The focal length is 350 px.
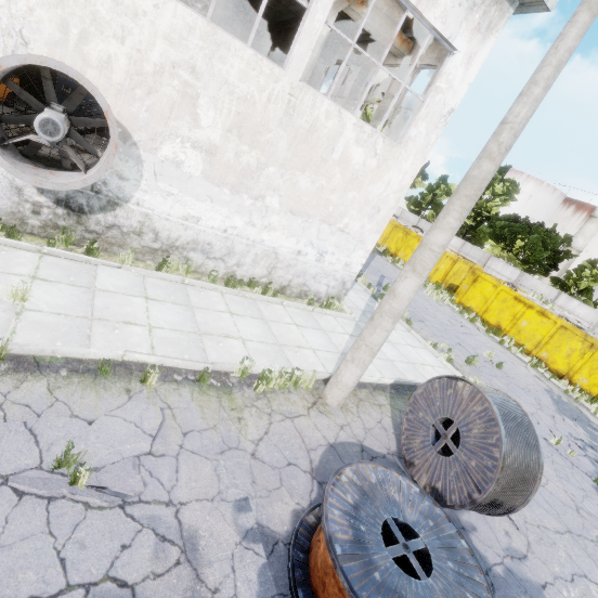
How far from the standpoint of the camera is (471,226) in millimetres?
34395

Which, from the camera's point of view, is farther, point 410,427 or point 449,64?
point 449,64

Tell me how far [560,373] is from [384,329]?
17.3 metres

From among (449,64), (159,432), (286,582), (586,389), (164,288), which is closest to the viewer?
(286,582)

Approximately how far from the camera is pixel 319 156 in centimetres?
896

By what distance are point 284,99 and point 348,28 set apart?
10.1 meters

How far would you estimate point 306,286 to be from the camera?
11.2m

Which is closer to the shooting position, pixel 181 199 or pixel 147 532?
pixel 147 532

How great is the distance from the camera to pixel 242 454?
5.10 meters

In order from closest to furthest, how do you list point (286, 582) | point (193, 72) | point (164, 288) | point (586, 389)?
point (286, 582)
point (193, 72)
point (164, 288)
point (586, 389)

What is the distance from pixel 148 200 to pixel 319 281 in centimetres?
569

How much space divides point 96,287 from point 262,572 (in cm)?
563

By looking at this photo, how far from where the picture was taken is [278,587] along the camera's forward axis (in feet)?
12.7

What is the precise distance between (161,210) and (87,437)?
5469 mm

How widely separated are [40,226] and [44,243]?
1.18 feet

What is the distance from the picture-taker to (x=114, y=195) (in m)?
7.44

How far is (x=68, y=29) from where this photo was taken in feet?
18.7

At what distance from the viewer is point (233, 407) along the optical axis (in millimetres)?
5801

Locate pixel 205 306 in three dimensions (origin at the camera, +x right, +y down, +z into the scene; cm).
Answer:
(-224, 16, 816)

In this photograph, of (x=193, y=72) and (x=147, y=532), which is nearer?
(x=147, y=532)

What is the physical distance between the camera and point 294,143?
27.9 ft

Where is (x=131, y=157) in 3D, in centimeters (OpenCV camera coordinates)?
(-362, -305, 718)

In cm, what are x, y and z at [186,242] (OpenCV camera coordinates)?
(-290, -147, 873)
